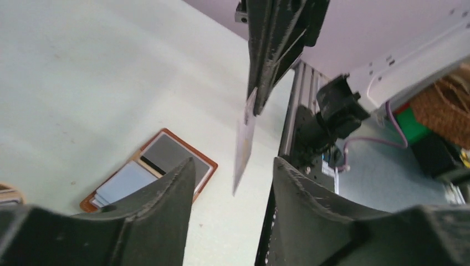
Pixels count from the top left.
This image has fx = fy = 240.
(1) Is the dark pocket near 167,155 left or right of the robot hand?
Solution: left
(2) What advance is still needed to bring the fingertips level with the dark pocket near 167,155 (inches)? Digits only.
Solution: 4.4
